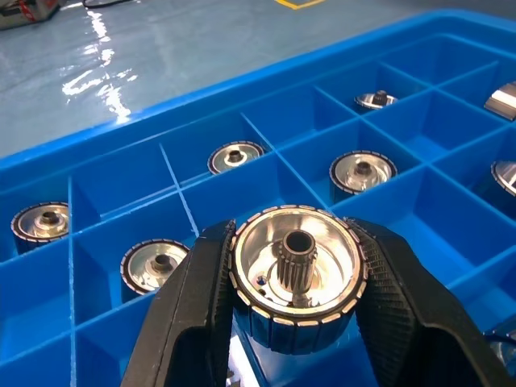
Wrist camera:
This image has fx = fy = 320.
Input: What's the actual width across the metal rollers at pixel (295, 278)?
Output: 3.4 cm
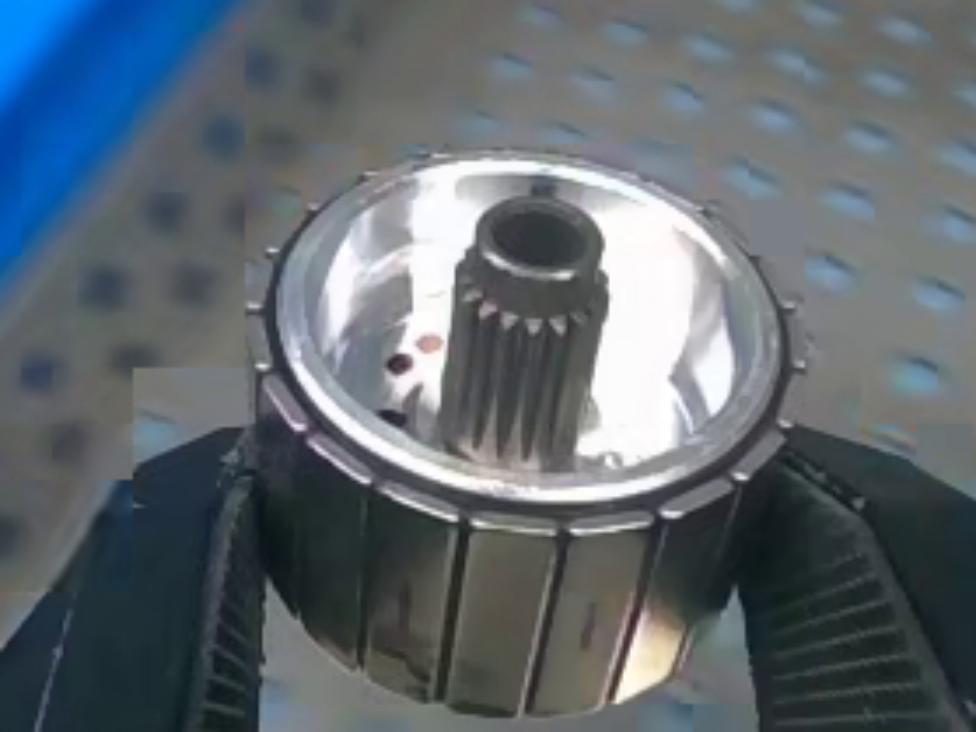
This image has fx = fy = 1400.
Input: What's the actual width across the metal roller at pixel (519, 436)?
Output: 3.1 cm
